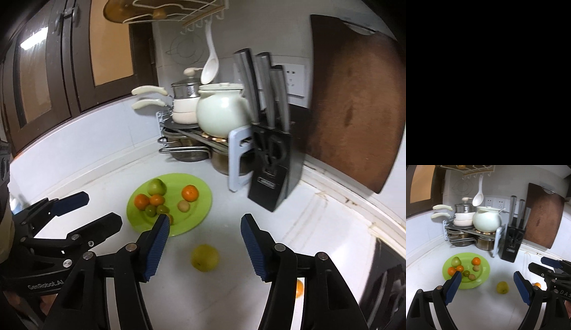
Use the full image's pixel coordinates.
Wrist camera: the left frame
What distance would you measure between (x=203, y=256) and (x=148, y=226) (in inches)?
6.03

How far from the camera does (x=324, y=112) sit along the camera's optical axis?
10.71 inches

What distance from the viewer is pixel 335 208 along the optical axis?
310mm

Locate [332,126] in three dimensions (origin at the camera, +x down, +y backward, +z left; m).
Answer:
(-0.115, -0.268, -0.303)

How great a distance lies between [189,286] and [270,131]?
0.301m

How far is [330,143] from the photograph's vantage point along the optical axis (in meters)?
0.291

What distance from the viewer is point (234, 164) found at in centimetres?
34.6

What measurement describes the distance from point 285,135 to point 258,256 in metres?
0.209

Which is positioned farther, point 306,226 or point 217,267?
point 306,226

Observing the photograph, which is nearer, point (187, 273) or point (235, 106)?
point (187, 273)

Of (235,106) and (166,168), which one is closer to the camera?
(235,106)

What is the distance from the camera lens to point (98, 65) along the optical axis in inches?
15.66

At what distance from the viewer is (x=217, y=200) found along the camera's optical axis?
39.2cm

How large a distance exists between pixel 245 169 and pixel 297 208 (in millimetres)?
185

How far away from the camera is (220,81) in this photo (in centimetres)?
50.7

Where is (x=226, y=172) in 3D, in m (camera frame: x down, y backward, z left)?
(-0.006, -0.467, -0.062)

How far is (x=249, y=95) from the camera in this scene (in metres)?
0.228
